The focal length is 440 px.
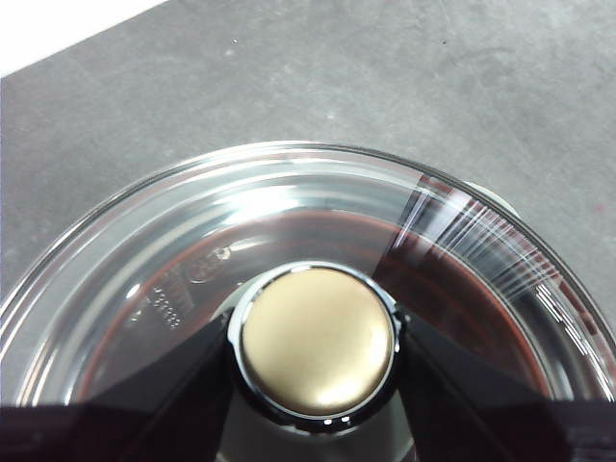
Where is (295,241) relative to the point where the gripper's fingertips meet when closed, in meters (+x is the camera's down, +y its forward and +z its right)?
(-0.023, 0.057, -0.009)

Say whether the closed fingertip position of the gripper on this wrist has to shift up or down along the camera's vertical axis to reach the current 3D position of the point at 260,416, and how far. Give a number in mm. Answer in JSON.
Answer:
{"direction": "down", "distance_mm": 20}

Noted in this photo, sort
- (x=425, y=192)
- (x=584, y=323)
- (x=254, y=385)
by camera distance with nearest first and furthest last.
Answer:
1. (x=254, y=385)
2. (x=584, y=323)
3. (x=425, y=192)

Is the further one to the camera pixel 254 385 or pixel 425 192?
pixel 425 192

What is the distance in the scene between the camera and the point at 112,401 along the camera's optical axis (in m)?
0.077

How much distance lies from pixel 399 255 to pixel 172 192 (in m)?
0.100

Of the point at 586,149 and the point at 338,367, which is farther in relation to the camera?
the point at 586,149

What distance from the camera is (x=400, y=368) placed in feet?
0.367

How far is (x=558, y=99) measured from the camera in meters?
0.478

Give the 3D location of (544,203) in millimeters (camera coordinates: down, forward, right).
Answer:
(-26, 404, 211)

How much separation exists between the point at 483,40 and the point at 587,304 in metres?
0.459

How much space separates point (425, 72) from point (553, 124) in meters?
0.147

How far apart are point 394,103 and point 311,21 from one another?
0.173m

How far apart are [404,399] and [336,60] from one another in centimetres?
46.4

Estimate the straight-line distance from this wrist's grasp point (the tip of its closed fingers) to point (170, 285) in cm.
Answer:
7.3

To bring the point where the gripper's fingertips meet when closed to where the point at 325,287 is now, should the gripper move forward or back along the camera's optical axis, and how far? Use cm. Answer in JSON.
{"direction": "back", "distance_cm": 2.2}

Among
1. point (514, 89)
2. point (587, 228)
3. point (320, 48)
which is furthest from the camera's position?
point (320, 48)

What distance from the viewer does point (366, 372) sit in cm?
9.9

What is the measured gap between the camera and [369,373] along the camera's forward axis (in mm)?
99

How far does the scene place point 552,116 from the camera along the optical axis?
46.3 centimetres

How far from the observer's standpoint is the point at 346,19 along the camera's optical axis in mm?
553

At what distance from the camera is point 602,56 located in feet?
1.703

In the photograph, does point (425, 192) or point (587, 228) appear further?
point (587, 228)

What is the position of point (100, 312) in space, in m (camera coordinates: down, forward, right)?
(0.031, 0.165, -0.081)

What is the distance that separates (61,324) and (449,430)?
139 millimetres

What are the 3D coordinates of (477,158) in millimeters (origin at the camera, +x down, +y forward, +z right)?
(-72, 432, 160)

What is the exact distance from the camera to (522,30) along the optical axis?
1.782 feet
